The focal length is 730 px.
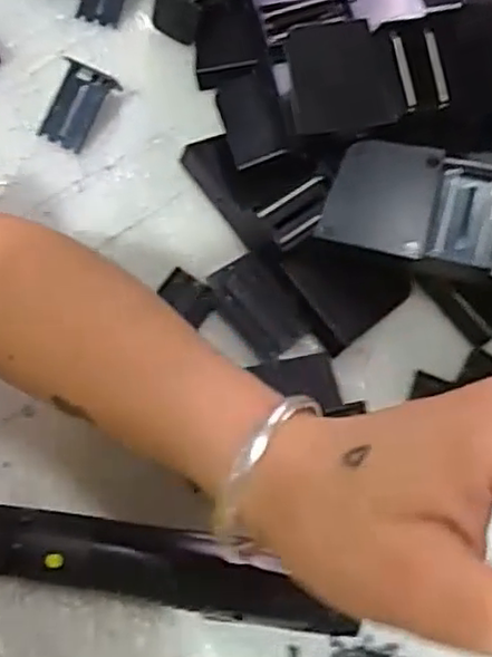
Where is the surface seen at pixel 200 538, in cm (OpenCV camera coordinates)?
(-2.3, 10.3, 37.8)

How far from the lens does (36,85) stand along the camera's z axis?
493mm

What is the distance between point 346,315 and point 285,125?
12.3 centimetres

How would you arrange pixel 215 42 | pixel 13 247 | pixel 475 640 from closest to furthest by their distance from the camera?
1. pixel 475 640
2. pixel 13 247
3. pixel 215 42

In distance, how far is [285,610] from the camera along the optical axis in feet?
1.197

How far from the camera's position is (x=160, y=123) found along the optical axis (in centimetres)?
49.3

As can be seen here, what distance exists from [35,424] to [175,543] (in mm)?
111

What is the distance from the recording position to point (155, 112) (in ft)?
1.639

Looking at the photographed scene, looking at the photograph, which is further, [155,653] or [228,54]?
[228,54]

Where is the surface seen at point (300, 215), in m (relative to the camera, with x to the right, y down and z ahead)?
(0.034, -0.071, 0.453)

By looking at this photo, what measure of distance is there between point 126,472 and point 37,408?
0.064 metres

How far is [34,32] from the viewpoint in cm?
50.8

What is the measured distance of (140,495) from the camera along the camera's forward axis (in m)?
0.412

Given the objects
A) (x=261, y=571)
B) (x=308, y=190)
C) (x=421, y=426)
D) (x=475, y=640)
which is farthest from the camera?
(x=308, y=190)

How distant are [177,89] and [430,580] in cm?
40.7

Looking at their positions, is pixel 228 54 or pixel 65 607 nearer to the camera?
pixel 65 607

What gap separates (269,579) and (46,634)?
12.2 centimetres

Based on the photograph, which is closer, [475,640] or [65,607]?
[475,640]

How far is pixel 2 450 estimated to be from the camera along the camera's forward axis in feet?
1.359

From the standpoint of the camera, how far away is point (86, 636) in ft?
1.279

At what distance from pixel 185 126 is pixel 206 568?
0.930 feet

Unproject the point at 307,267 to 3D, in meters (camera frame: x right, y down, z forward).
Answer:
(0.037, -0.038, 0.449)

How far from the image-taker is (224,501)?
0.774 feet
